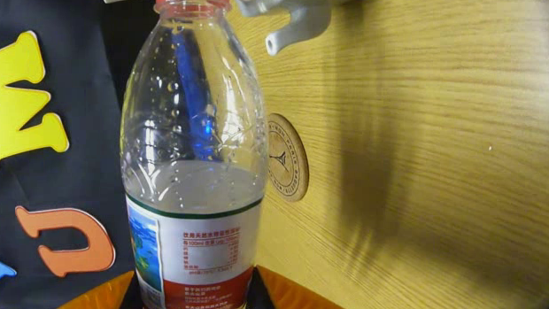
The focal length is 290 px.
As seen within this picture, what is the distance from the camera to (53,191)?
52.5 cm

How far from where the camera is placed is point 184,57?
8.7cm

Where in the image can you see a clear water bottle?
(193, 187)

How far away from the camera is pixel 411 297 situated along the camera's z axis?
0.566 feet

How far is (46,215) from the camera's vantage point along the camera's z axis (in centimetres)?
53.1

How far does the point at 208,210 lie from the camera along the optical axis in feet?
0.289

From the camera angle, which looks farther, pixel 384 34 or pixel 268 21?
pixel 268 21

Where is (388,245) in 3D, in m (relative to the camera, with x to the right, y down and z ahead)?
(0.092, 0.076, 0.196)

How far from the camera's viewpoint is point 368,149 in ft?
0.653

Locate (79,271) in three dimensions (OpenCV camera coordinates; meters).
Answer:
(-0.546, 0.402, 0.617)

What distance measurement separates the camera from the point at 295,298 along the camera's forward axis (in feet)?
0.365

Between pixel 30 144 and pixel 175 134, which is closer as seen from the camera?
pixel 175 134

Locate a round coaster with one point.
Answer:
(287, 156)

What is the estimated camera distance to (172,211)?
8.5 centimetres

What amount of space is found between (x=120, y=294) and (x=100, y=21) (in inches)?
23.68

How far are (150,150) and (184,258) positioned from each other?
0.044 meters

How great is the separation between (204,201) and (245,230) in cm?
2.4

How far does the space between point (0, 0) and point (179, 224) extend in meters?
0.739

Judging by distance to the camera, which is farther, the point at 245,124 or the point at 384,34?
the point at 384,34
